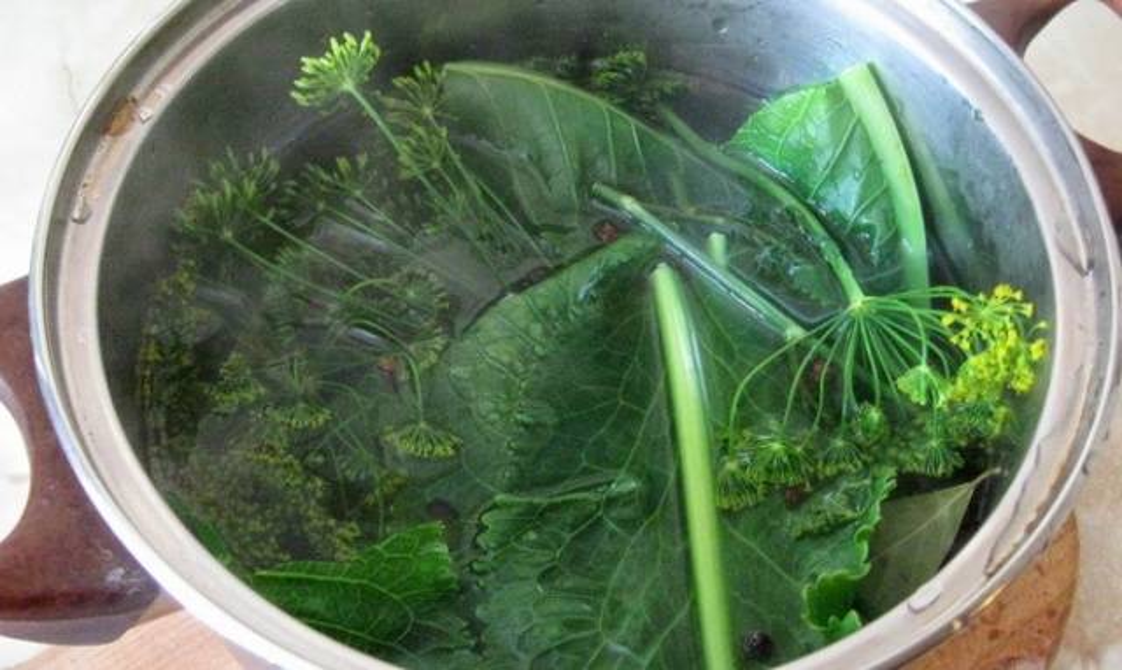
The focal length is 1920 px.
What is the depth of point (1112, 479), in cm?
52.2
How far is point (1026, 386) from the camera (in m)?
0.41
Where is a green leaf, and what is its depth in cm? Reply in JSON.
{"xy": [626, 158], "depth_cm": 48.0}
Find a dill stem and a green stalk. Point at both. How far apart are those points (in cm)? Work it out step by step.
Dill stem: pixel (702, 262), depth: about 46.4 cm
Green stalk: pixel (893, 171), depth: about 46.4 cm
Offset in the image plane: about 5.1 cm
Depth offset = 46.4 - 46.4 = 0.0 cm
Total distance = sqrt(offset in the image plane^2 + depth offset^2) = sqrt(5.1^2 + 0.0^2) = 5.1 cm
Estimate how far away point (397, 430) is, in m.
0.44
